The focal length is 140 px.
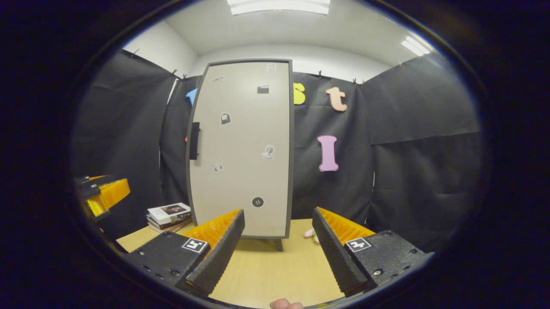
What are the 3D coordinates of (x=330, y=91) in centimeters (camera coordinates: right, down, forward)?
(48.2, -66.3, 102.4)

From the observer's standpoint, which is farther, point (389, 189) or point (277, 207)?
point (389, 189)

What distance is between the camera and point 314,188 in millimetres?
1006

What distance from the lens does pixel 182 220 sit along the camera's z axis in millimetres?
579

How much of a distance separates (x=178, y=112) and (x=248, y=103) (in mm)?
905

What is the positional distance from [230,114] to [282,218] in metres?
0.475

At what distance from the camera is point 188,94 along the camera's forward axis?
0.939 metres

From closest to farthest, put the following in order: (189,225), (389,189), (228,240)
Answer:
1. (228,240)
2. (189,225)
3. (389,189)

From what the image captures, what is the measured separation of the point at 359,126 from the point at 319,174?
1.975 feet

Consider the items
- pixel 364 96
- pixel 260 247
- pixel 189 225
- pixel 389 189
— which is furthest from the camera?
pixel 364 96

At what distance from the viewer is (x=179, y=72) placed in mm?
937

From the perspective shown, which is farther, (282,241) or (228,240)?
(282,241)

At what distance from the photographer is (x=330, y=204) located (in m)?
1.002

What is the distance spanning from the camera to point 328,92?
40.33 inches

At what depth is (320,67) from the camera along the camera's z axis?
3.478 ft

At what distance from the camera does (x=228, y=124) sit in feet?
1.483

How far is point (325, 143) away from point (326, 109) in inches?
13.11

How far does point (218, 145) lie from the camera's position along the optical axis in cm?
45.1

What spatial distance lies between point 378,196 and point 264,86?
1.251m

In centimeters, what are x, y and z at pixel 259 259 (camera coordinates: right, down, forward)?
(-7.1, 50.1, 44.0)

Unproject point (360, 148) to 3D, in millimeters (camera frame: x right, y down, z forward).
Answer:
(706, -89, 1003)

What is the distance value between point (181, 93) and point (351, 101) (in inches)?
61.96

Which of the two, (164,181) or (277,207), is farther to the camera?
(164,181)
